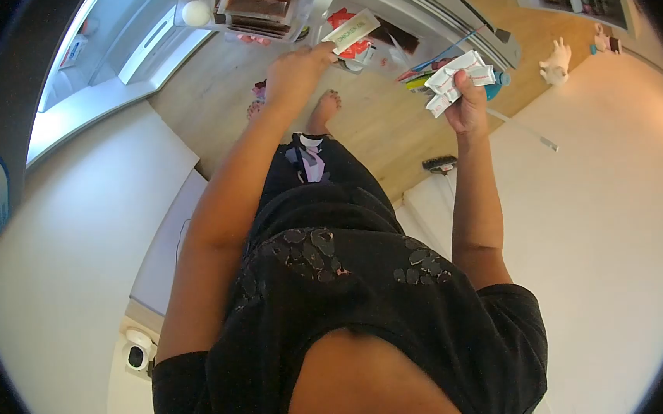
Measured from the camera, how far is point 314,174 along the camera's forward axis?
630mm

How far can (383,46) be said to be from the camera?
0.34 metres

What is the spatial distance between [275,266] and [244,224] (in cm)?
10.2

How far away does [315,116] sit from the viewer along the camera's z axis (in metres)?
1.05

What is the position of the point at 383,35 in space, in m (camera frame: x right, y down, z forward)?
(0.089, -0.294, 0.322)

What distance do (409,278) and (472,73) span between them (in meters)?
0.26

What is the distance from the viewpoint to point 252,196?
27.0 cm

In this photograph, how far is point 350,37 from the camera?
1.029 feet

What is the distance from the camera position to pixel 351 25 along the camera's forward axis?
301 millimetres

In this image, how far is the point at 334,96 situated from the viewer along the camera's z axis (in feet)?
3.36

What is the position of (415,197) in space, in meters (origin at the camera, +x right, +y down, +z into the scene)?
(0.525, -0.056, 1.432)

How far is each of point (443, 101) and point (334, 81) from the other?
0.85 m

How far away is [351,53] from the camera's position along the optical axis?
343mm

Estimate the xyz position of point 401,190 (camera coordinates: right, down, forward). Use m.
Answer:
(0.433, -0.101, 1.439)

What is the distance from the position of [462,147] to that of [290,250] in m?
0.30

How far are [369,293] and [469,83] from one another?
27.9cm

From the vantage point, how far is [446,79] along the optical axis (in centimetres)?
23.6
